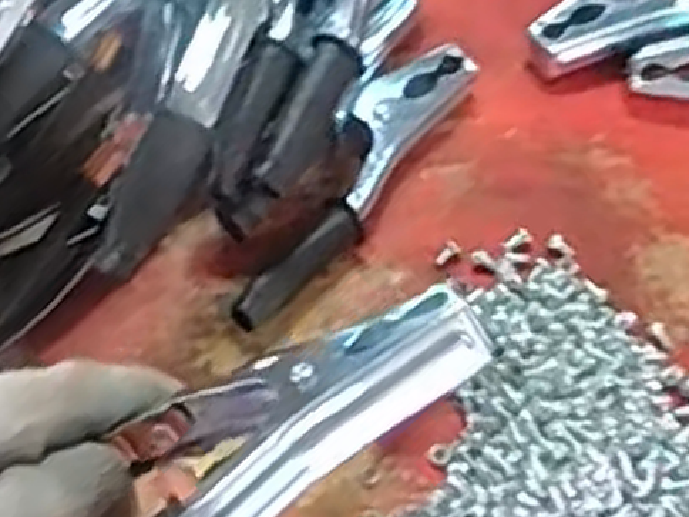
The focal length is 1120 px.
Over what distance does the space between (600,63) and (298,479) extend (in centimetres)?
29.0

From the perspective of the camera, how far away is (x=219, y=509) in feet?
0.876

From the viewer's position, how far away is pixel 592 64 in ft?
1.637

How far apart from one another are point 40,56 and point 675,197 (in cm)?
26.8

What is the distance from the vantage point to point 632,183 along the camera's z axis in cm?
48.8

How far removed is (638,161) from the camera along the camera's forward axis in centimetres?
49.1

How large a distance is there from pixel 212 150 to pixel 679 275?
0.203 m

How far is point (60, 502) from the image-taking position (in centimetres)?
30.1

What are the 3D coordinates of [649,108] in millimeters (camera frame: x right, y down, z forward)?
(129, -63, 497)

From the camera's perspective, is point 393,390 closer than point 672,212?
Yes

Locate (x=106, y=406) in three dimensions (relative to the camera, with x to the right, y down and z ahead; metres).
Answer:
(-0.068, 0.042, 0.314)

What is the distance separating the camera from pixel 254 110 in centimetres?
40.5

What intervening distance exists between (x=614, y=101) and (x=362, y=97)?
112mm

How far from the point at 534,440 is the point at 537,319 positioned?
0.052 meters

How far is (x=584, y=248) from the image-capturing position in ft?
1.560

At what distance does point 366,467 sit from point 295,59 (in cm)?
15.6

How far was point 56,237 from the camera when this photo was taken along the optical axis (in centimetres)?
42.2

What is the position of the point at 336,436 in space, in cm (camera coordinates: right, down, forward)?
(-0.2, 4.4, 28.0)

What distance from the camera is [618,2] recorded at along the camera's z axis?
49.2 centimetres
